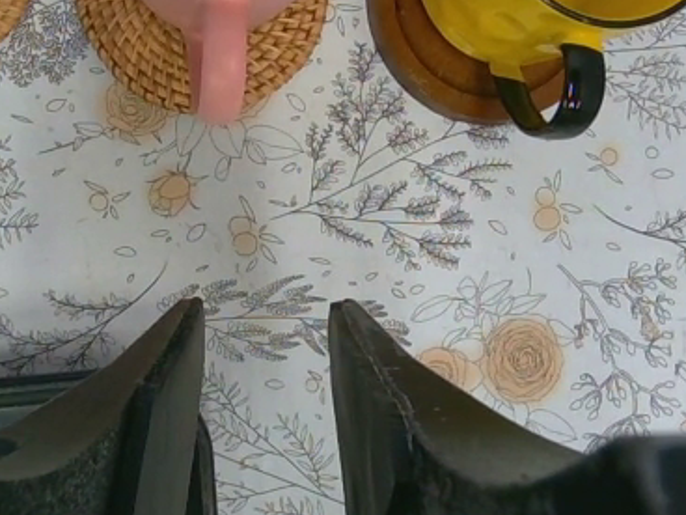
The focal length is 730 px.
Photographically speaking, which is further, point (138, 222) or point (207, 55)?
point (138, 222)

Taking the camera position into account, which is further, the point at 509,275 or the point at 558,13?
the point at 509,275

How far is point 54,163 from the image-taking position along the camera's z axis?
0.951 feet

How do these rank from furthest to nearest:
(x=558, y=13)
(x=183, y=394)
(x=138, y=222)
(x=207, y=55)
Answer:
1. (x=138, y=222)
2. (x=558, y=13)
3. (x=207, y=55)
4. (x=183, y=394)

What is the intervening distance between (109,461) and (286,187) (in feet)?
0.811

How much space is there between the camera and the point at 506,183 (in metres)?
0.338

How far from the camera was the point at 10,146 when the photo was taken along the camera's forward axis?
285 millimetres

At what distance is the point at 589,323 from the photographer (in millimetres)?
349

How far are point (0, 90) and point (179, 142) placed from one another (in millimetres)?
76

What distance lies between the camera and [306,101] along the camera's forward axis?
315 mm

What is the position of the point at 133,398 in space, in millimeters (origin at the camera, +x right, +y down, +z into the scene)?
(-27, 18, 92)

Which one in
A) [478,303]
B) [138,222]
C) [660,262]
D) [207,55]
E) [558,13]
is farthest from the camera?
[660,262]

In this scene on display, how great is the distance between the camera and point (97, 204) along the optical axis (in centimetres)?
29.4

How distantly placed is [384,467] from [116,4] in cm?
26.3

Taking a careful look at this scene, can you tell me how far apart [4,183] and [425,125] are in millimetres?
182

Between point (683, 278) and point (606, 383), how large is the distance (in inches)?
2.45

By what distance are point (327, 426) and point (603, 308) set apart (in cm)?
13.9

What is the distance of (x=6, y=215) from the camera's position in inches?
11.25

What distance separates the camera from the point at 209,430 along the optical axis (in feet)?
1.009

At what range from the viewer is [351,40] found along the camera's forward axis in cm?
31.9

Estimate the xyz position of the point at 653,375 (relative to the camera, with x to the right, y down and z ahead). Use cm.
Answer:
(14.4, 5.5, 35.7)

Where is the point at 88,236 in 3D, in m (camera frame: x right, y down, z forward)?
(-0.106, -0.009, 0.294)
